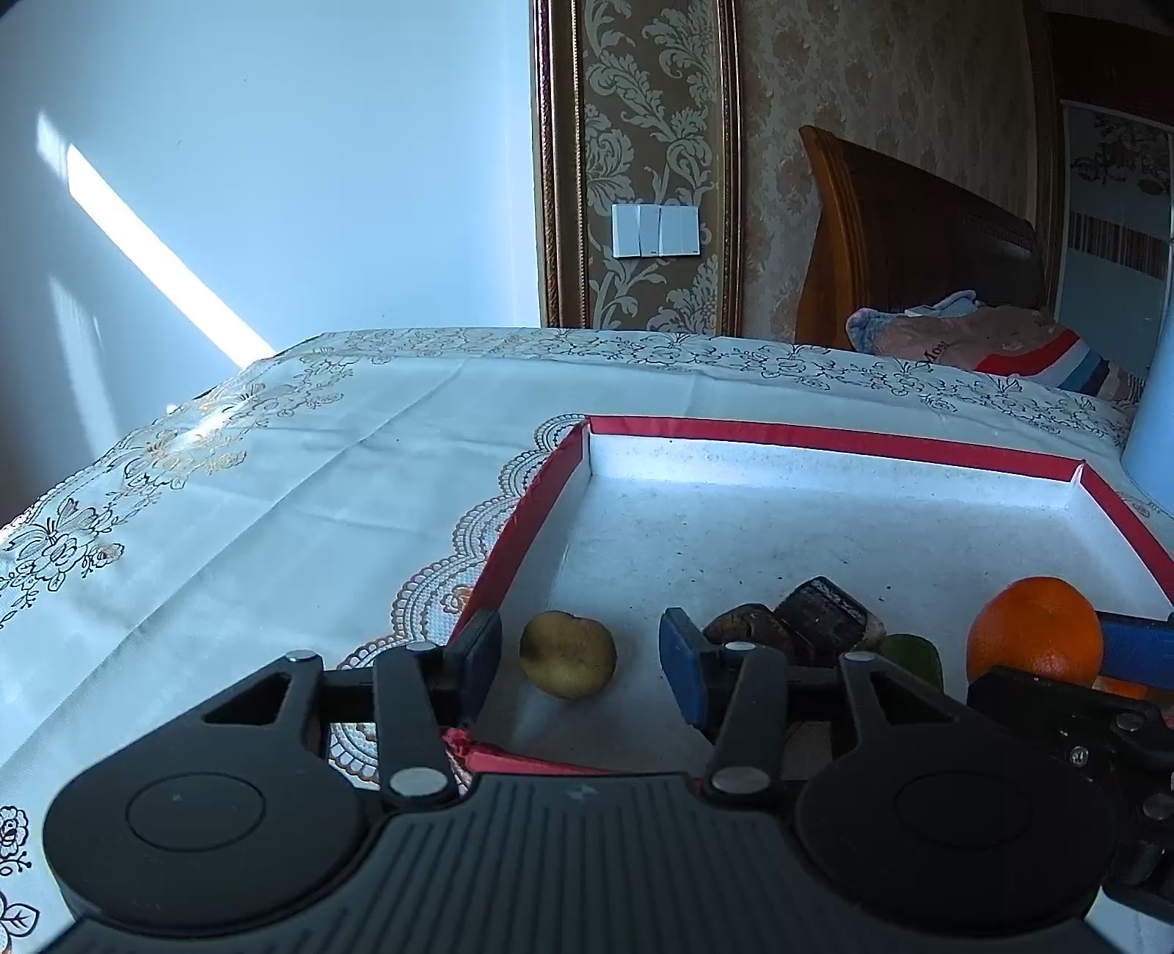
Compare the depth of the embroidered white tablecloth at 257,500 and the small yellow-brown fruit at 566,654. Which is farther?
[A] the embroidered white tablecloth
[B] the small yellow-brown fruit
[A] the embroidered white tablecloth
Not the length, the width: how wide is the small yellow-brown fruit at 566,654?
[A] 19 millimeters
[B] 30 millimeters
[B] 30 millimeters
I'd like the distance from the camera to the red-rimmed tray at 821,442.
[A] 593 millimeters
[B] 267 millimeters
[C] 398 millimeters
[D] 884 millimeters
[B] 267 millimeters
